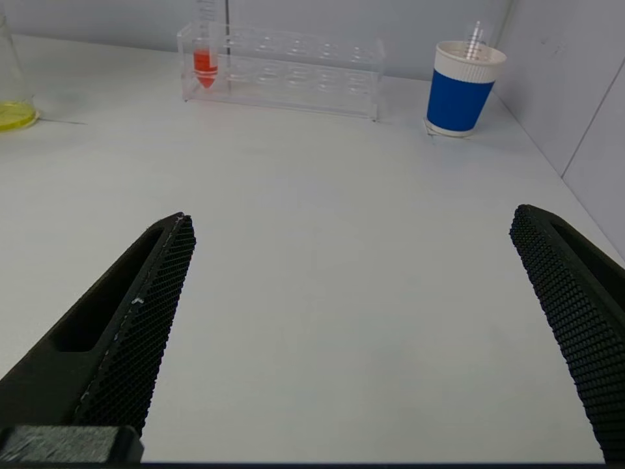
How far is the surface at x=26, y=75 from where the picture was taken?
I'd estimate 0.53 m.
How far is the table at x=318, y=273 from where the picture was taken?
I'd estimate 0.30 m.
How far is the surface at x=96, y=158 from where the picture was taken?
I'd estimate 0.39 m.
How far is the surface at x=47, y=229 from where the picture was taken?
I'd estimate 0.31 m.
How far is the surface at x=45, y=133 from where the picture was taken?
I'd estimate 0.42 m.
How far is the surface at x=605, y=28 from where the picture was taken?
I'd estimate 0.40 m.
